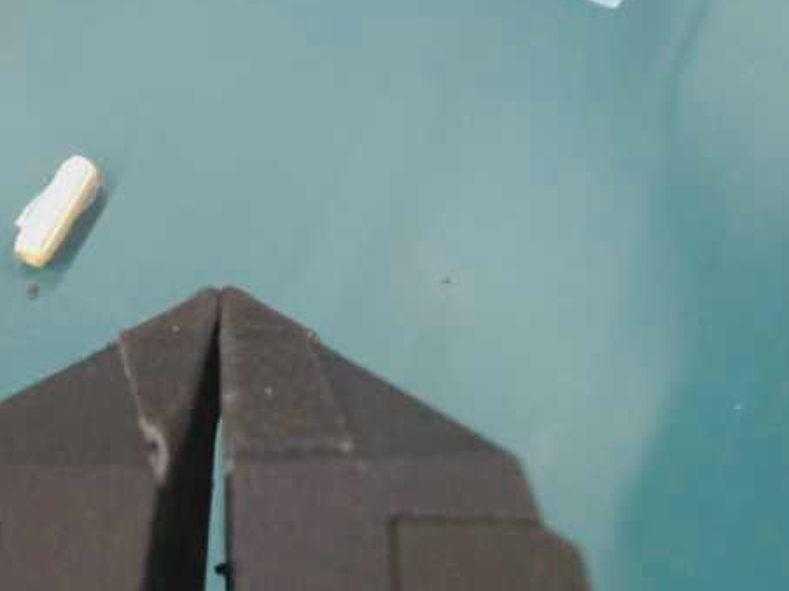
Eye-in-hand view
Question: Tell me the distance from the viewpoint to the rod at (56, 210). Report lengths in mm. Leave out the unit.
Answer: 223

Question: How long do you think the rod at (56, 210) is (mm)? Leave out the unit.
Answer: 25

